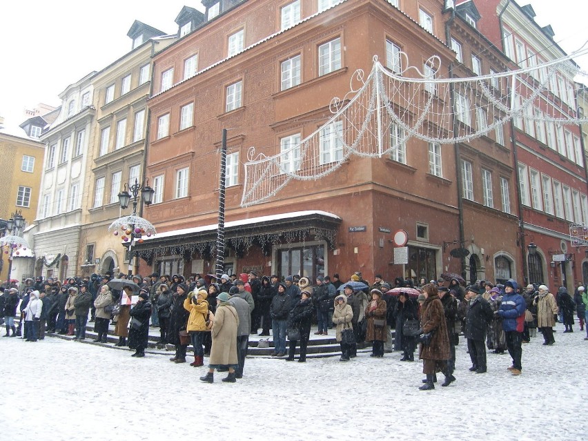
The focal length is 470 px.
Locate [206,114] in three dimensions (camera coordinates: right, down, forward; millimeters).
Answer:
(-4076, -4962, 22141)

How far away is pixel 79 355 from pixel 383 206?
32.1ft

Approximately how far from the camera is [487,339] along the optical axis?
1184 centimetres

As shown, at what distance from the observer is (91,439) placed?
4758 millimetres

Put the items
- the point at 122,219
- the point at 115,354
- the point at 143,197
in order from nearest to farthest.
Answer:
the point at 115,354, the point at 122,219, the point at 143,197

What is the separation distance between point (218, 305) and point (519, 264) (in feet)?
62.7

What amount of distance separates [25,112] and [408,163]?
1977 inches

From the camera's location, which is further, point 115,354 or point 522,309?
point 115,354

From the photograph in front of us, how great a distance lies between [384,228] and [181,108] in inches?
528

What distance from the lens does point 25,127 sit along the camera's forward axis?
47.1m

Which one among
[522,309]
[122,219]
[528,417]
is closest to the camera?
[528,417]

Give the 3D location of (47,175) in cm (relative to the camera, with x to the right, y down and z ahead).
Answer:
(-1756, -320, 3384)

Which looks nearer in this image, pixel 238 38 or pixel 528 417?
pixel 528 417

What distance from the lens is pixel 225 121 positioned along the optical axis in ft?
69.1

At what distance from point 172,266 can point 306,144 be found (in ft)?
29.4

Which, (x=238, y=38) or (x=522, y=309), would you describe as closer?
(x=522, y=309)

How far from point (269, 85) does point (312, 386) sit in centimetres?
1449

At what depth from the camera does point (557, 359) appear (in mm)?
10078

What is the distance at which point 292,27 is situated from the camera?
60.8ft

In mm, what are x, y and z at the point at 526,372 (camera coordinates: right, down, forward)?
(4278, 2789, 8711)

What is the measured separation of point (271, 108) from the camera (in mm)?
19156

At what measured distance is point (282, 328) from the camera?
1088cm

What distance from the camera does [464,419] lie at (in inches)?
223
